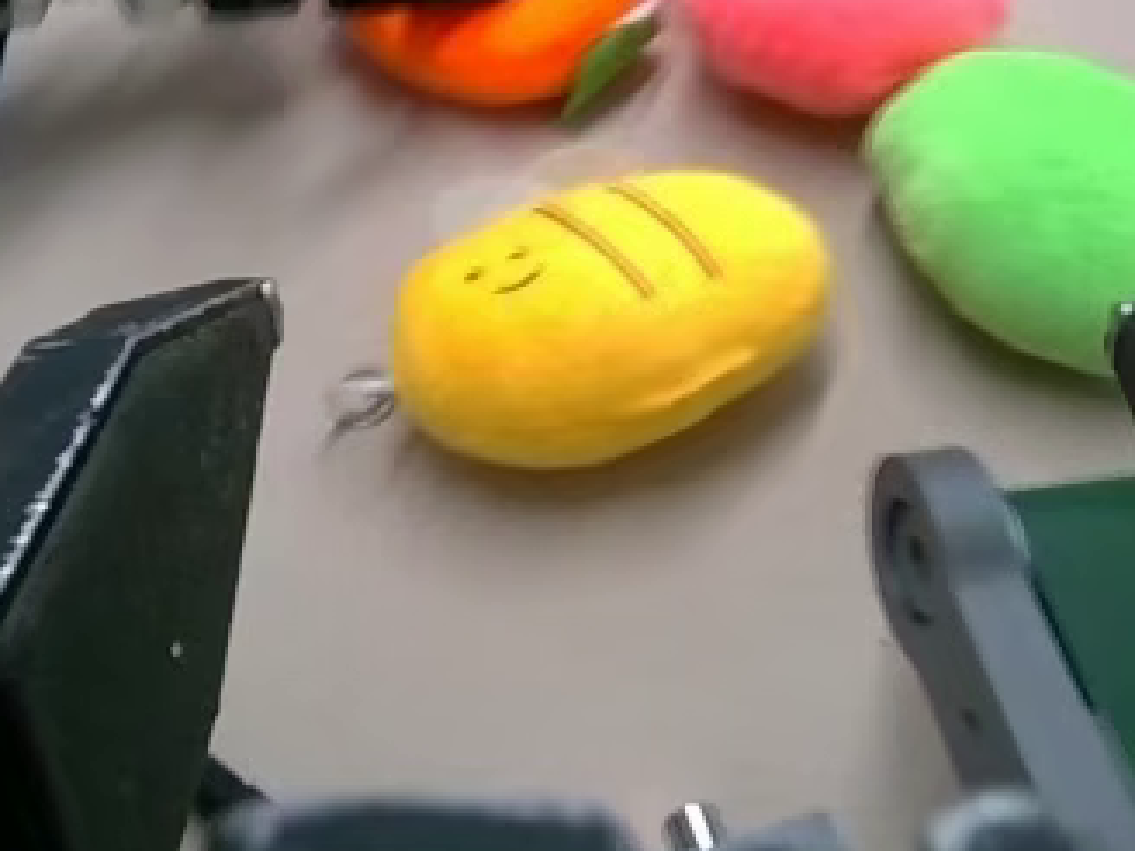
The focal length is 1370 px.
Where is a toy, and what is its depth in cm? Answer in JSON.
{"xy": [596, 319], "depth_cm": 29.0}
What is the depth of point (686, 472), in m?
0.320
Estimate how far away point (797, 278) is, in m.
0.315
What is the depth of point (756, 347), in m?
0.306
